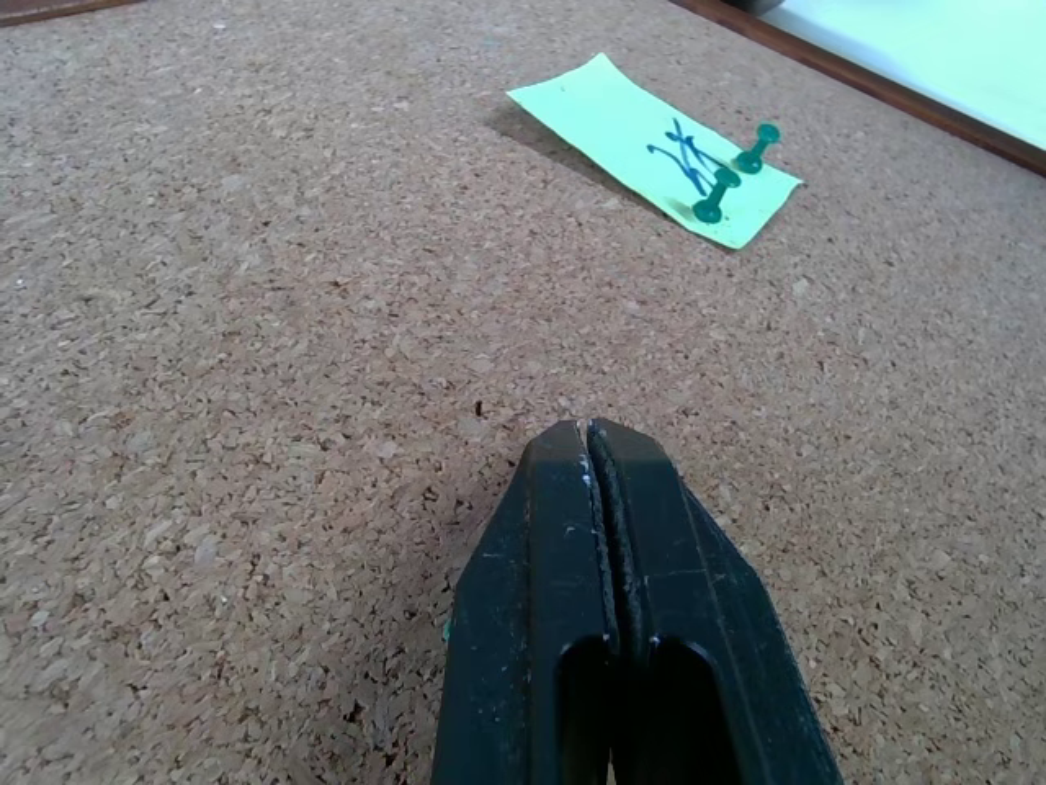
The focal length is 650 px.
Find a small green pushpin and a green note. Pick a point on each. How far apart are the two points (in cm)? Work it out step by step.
Small green pushpin: pixel (749, 162), depth ≈ 18.3 cm
Green note: pixel (662, 154), depth ≈ 17.6 cm
Gap in the image plane ≈ 2.6 cm
Depth gap = 18.3 − 17.6 = 0.7 cm
Straight-line distance = √(gap in the image plane² + depth gap²) = √(2.6² + 0.7²) = 2.7 cm
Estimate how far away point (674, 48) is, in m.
0.227
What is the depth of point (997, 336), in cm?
16.0
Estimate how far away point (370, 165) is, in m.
0.147
